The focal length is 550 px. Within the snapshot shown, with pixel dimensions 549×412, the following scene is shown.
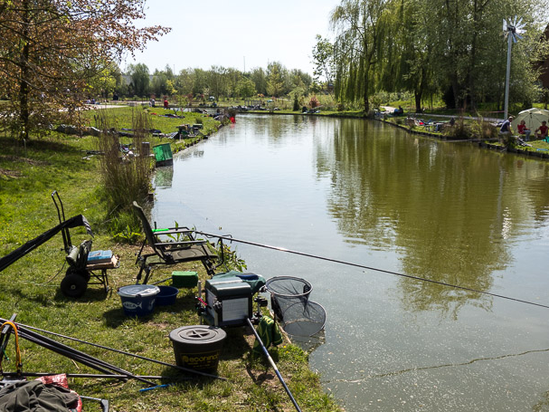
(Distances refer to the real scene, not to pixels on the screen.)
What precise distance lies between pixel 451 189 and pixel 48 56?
45.4 feet

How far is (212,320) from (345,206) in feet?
30.6

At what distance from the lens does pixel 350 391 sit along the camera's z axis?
5698 millimetres

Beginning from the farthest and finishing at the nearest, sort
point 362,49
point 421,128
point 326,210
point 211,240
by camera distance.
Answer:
point 362,49 > point 421,128 > point 326,210 > point 211,240

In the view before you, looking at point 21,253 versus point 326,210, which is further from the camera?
point 326,210

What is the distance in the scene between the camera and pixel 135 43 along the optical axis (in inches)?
821

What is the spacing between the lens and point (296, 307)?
23.2 ft

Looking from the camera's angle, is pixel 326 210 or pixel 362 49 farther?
pixel 362 49

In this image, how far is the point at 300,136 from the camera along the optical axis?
3860cm

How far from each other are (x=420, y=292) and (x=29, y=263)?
603 centimetres

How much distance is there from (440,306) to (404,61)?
1903 inches

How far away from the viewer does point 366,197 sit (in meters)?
16.4

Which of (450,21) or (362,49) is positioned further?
(362,49)

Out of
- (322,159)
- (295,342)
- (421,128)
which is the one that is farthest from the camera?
(421,128)

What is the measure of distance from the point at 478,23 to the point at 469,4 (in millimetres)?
1834

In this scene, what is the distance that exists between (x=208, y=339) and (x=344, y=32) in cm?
5512

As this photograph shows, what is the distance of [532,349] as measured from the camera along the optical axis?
21.6 feet

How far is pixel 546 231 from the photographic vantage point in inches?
484

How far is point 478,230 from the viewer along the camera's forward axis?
1239 centimetres

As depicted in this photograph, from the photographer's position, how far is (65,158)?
19467 millimetres

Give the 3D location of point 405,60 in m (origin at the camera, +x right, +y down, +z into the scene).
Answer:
(12.63, -13.98, 52.38)

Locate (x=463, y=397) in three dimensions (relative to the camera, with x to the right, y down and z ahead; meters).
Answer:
(1.99, 2.02, 5.55)

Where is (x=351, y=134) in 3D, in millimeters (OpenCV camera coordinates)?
(5466, -5046, 38665)
